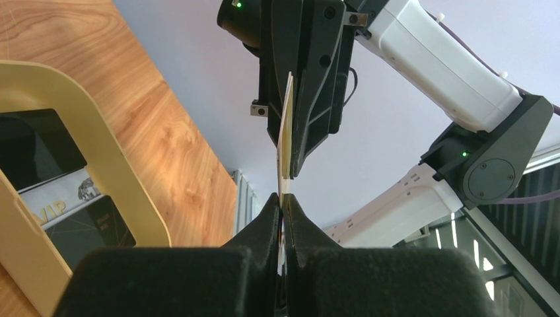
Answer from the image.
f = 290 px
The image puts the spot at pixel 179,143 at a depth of 446 millimetres.
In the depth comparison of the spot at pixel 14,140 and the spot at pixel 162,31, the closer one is the spot at pixel 14,140.
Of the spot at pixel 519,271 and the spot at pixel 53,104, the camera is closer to the spot at pixel 53,104.
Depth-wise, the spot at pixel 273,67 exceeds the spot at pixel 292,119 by 30 millimetres.
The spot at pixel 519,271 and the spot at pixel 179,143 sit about 4093 millimetres from each other.
